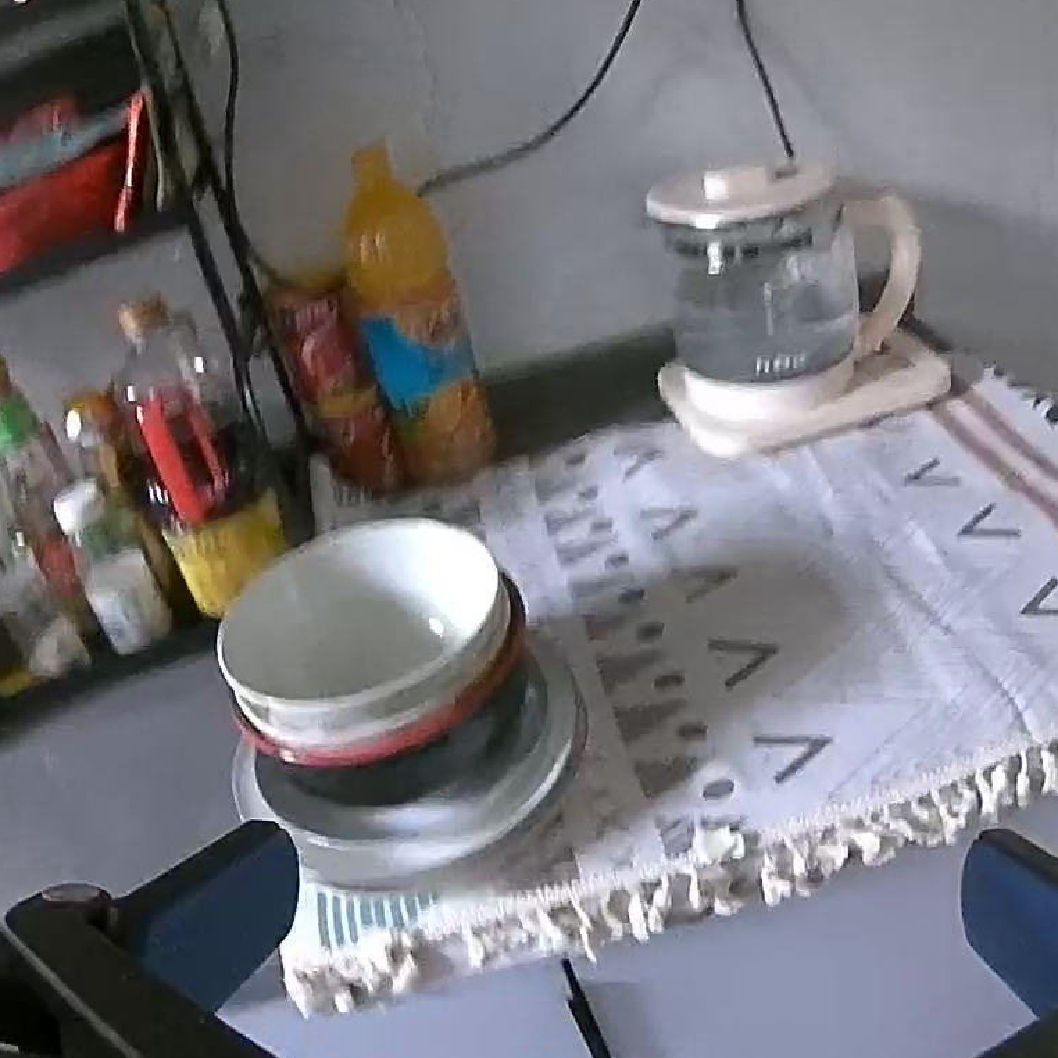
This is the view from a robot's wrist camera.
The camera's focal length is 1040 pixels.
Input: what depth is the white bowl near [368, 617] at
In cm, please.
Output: 58.2 cm.
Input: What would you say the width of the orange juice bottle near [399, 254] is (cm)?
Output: 8.2 cm.
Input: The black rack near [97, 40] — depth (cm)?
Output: 64.2 cm.
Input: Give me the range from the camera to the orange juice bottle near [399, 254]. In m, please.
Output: 0.751 m.
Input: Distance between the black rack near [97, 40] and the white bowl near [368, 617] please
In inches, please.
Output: 20.1 in.
